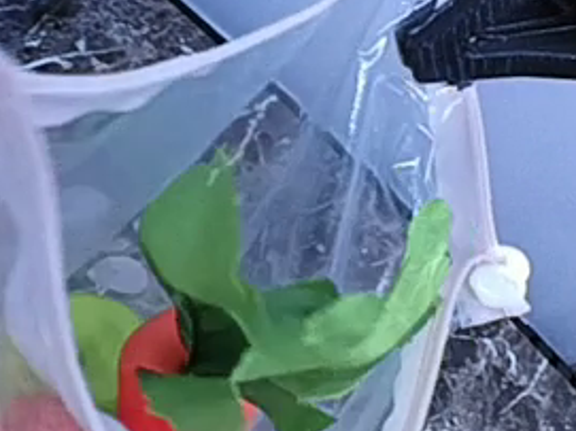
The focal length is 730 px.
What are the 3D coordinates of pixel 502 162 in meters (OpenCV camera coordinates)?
(0.198, -0.045, 0.653)

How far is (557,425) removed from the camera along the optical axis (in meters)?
0.586

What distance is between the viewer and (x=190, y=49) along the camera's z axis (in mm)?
634

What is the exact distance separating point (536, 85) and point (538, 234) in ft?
0.477

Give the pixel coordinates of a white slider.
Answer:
(502,281)

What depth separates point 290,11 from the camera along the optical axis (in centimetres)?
69.1

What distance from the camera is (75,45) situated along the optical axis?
1.865 feet

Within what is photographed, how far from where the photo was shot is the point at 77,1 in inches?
23.65

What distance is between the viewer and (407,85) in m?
0.193

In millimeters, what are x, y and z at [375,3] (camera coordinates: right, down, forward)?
(24, -54, 184)

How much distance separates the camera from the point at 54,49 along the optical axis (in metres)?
0.555

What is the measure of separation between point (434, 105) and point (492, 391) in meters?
0.434

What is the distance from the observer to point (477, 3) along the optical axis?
0.567ft
